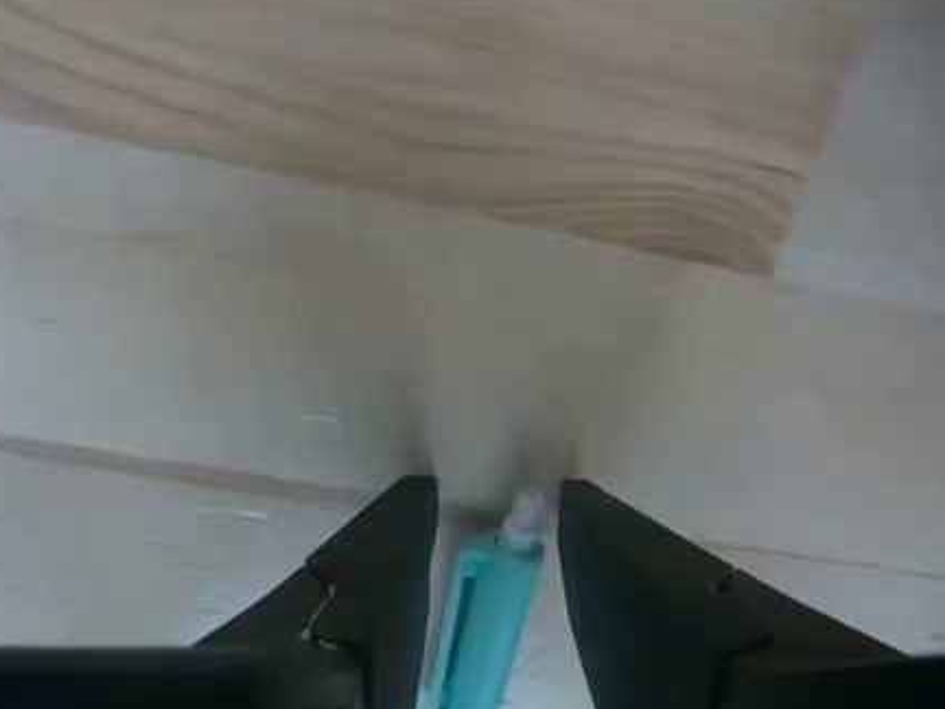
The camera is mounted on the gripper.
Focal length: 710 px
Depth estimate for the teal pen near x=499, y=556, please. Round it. Approx. 11cm
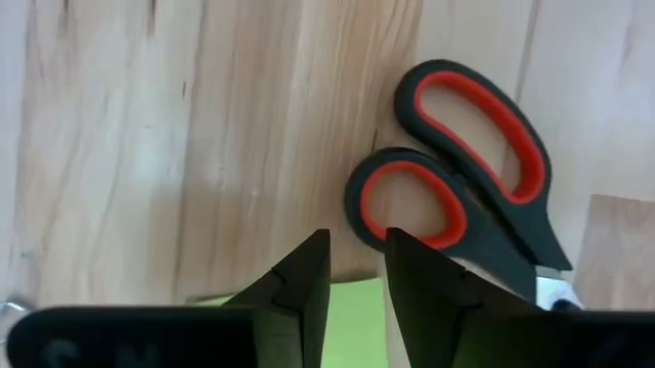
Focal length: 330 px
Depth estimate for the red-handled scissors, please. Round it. Approx. 13cm
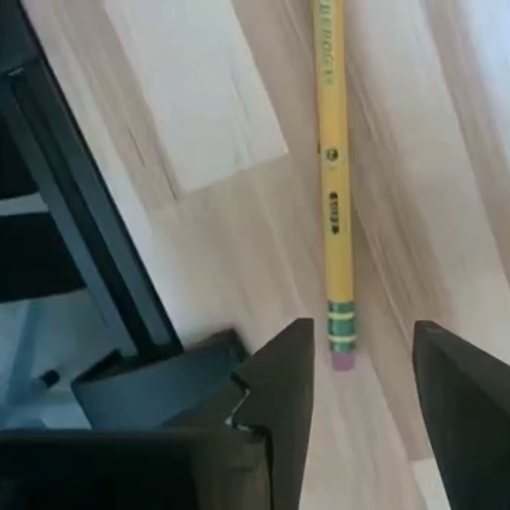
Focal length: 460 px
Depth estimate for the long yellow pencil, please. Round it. Approx. 12cm
